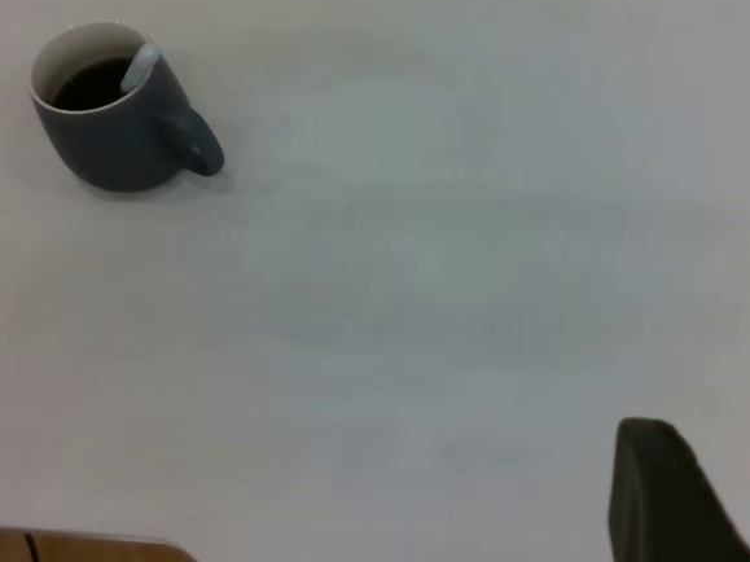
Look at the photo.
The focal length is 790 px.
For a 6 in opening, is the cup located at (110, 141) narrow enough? Yes
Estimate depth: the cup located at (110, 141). That's 0.564 m.
